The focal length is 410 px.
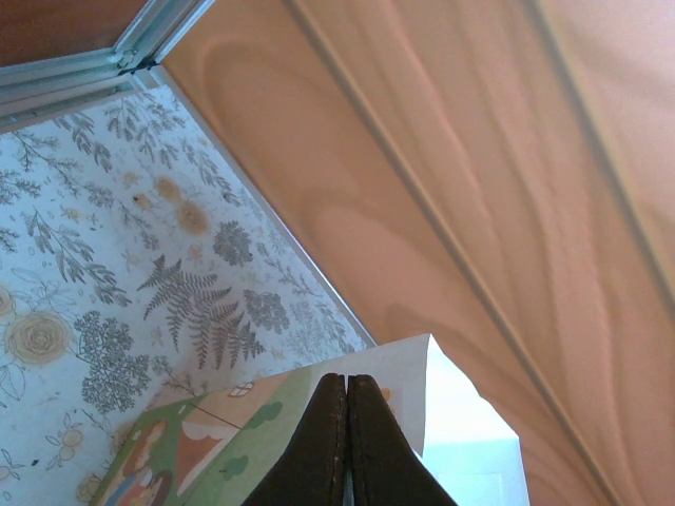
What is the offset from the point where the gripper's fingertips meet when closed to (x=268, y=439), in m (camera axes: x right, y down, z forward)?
(-0.037, 0.062, 0.111)

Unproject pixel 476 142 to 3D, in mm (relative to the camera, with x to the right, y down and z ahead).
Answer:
(162, -128, 482)

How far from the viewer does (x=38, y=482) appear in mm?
273

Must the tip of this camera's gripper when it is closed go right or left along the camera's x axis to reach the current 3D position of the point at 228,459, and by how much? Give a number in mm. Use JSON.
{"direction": "left", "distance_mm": 60}

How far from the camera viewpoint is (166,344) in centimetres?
38.0

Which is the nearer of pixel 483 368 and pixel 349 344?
pixel 349 344

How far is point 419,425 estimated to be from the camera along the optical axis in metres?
0.166

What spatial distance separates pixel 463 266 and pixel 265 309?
0.913ft

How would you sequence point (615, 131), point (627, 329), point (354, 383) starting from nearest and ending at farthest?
point (354, 383) → point (615, 131) → point (627, 329)

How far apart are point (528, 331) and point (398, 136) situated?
34.2cm

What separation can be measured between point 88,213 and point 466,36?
41.2 centimetres

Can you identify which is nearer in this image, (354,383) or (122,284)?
(354,383)

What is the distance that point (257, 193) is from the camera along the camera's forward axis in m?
0.578

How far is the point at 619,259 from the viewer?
0.502 meters

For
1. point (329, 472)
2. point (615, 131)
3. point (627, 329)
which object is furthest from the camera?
point (627, 329)

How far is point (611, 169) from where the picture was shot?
1.484ft

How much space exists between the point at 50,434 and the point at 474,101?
49.5cm

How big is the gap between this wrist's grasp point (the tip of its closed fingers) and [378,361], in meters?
0.113

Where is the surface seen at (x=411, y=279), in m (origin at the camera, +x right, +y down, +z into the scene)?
(0.109, 0.041, 0.610)

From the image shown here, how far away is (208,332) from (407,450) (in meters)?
0.390

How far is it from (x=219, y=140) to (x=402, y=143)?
24.4cm

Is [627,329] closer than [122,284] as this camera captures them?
No

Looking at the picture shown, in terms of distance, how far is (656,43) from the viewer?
38.3cm

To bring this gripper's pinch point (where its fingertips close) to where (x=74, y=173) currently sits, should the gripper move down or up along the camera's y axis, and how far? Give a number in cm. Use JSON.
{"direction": "up", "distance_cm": 10.5}

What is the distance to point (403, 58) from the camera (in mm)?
457

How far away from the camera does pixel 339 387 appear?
0.083 m

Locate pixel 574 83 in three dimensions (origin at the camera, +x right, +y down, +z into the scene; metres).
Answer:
(0.244, -0.174, 0.421)
